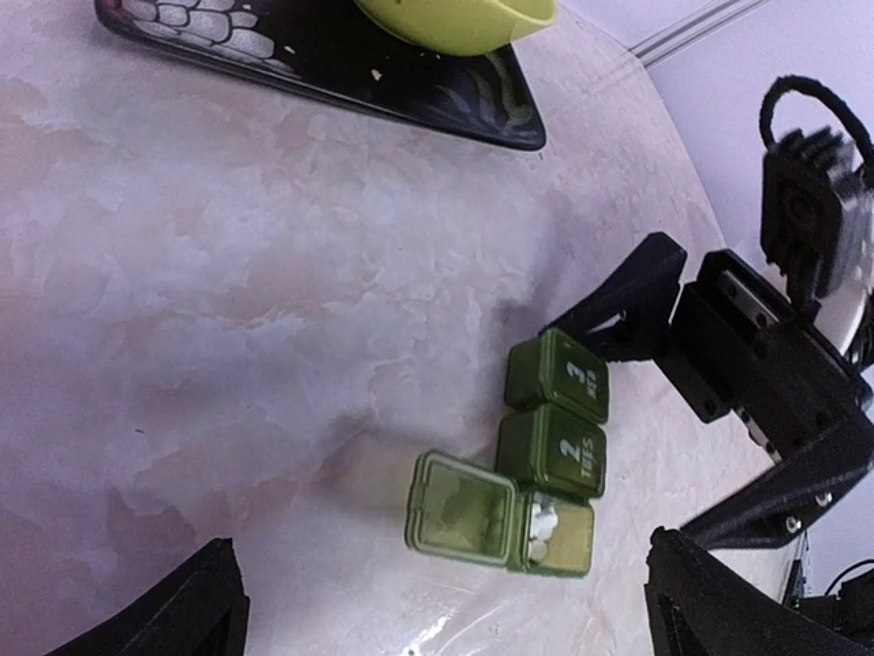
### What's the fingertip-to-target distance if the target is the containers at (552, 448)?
7.2 centimeters.

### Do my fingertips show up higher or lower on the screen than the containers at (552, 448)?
Lower.

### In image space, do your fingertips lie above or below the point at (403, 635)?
Above.

